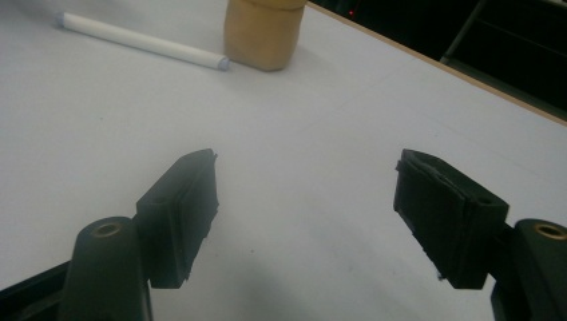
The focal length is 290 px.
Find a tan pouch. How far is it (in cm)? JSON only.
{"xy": [262, 22], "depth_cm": 23.7}
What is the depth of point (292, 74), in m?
0.28
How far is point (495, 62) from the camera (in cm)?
139.0
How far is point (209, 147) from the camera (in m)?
0.18
